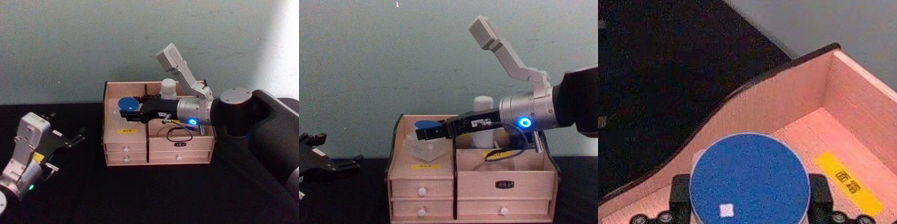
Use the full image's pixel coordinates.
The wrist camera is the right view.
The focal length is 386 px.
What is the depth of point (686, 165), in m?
0.242
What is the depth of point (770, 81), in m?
0.240
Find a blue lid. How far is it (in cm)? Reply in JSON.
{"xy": [751, 190], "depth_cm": 14.5}
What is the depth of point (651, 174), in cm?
23.1
